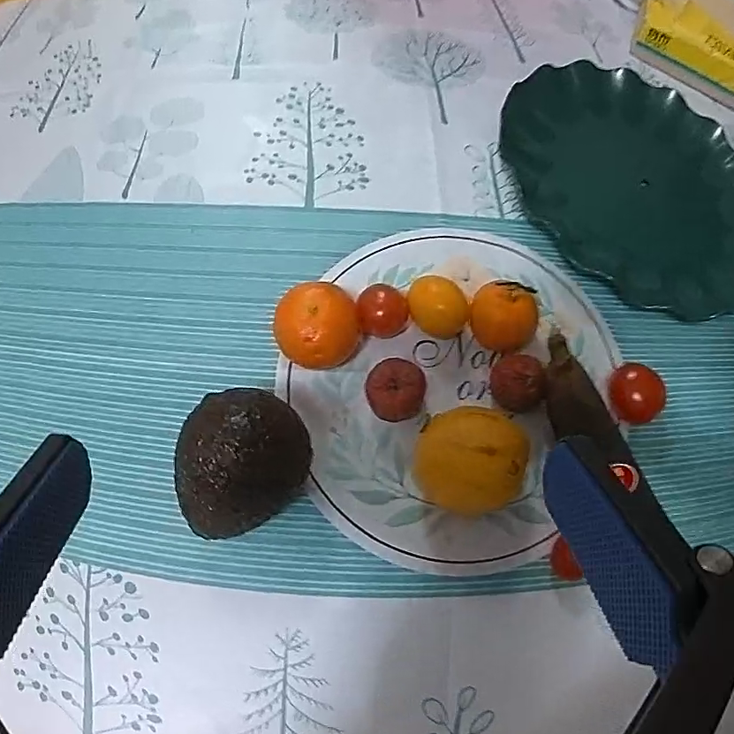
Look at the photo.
* **estimated width of the large orange at (315, 315):** 4.3 centimetres
* **the large orange at (315, 315) camera depth:** 26.8 centimetres
* **farther of the large yellow-orange fruit at (472, 455) and the dark green scalloped plate at (639, 188):** The dark green scalloped plate
